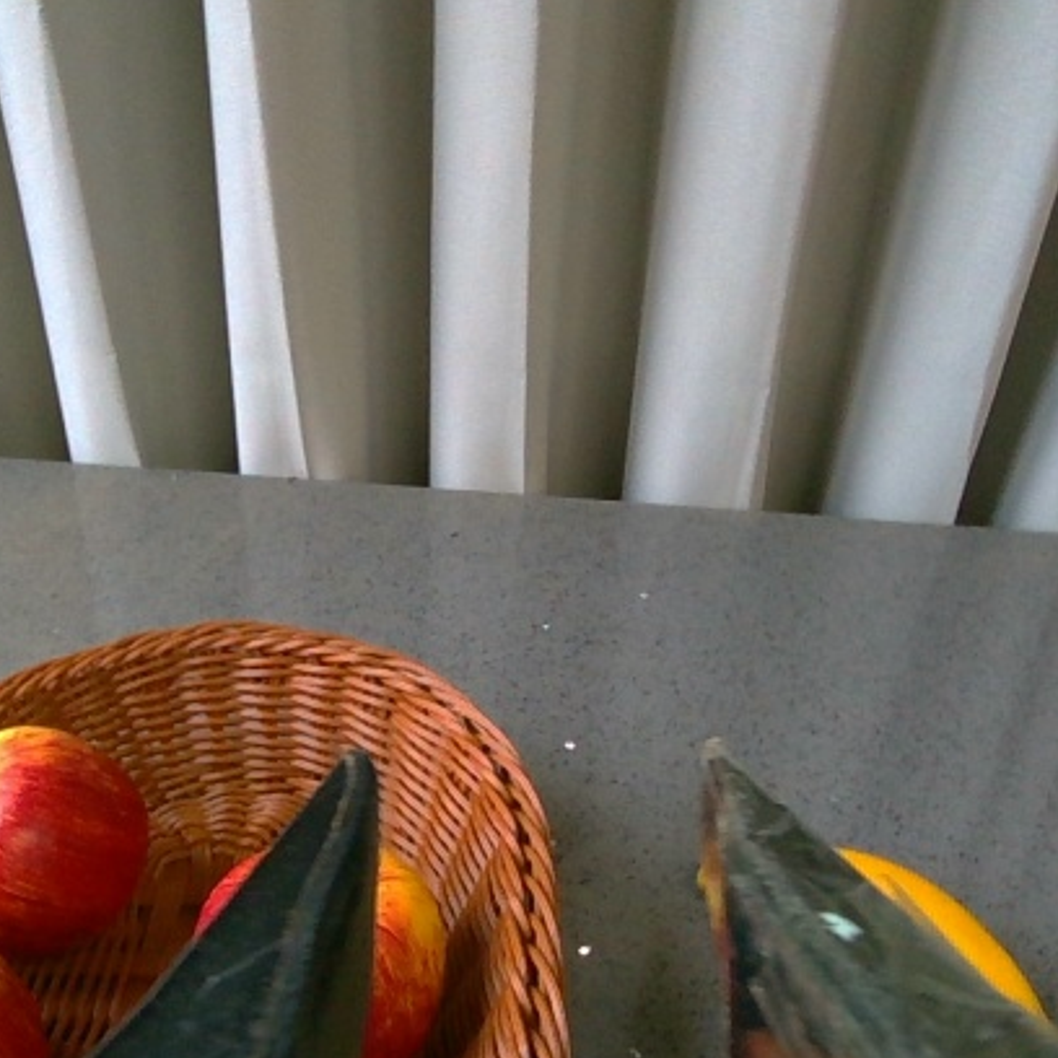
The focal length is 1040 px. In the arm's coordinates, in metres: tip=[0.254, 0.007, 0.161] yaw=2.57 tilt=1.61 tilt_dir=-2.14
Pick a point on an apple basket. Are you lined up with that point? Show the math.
Apple basket: pixel (504, 815)
Going straight down, the gripper lands: below the picture
Error right in the picture ≈ 0.019 m
Error up in the picture ≈ 0.180 m
Picture right, in the arm's axes = (cos(yaw), sin(yaw)) = (cos(2.57), sin(2.57)) = (-0.841, 0.541)
Picture up, in the arm's axes = (-sin(yaw), cos(yaw)) = (-0.541, -0.841)
Move = error right × picture right + error up × picture up = 0.019 × (-0.841, 0.541) + 0.180 × (-0.541, -0.841) = (-0.113, -0.141) m
Target = tip + move = (0.254, 0.007) + (-0.113, -0.141) = (0.141, -0.134) m
Distance to move = √((-0.113)² + (-0.141)²) = 0.181 m
Lined up (within 0.02 m)? 0.181 ≥ 0.02, so no
